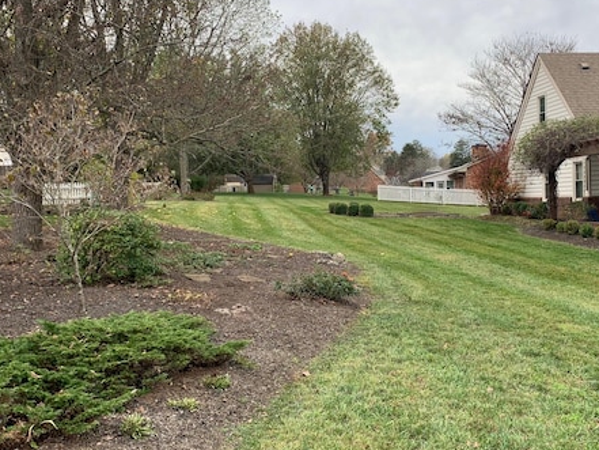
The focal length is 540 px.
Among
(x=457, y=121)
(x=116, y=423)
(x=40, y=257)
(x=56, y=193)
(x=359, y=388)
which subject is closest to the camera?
(x=116, y=423)

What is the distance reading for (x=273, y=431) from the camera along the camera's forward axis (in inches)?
132

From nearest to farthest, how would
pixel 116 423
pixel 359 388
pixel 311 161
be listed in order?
pixel 116 423 < pixel 359 388 < pixel 311 161

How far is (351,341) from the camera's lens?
5.36 meters

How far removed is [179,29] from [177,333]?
26.6ft

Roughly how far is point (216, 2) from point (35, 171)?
1083 centimetres

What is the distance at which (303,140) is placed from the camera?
39875 millimetres

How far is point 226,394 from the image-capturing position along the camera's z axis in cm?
387

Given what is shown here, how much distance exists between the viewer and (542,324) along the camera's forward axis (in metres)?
6.19

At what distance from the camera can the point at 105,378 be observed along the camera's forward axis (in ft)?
11.7

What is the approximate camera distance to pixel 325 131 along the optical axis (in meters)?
39.3

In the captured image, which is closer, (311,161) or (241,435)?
(241,435)

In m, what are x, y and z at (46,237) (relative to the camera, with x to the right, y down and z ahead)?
(-4.49, 0.22, 10.05)

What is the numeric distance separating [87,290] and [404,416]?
4.32 meters

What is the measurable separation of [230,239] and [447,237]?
21.1ft

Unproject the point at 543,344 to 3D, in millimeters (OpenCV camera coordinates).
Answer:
(2469, 1207, 5361)

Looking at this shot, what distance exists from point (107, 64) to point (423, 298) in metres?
6.11

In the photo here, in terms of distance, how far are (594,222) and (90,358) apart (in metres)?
16.1

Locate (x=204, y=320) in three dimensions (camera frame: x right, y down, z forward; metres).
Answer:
(-0.83, 0.83, 4.84)

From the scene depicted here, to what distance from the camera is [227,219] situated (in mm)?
17929

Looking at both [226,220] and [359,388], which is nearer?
[359,388]

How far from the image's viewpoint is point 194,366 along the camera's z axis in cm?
427

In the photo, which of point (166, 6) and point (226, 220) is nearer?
point (166, 6)
